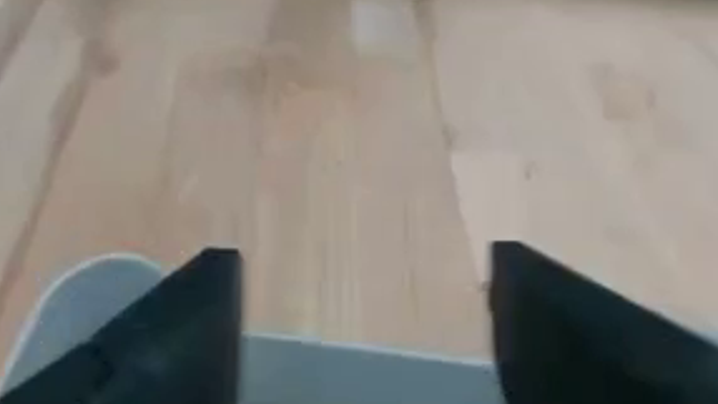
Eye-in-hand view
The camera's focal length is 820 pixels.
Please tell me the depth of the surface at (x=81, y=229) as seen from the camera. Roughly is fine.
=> around 0.33 m
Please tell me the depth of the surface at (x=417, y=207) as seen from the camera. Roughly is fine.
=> around 0.37 m
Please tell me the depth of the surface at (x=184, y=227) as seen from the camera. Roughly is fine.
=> around 0.34 m
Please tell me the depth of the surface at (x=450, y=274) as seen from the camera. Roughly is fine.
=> around 0.34 m
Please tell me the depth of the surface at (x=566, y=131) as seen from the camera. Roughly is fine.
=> around 0.43 m
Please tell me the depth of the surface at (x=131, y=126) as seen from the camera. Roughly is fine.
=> around 0.39 m
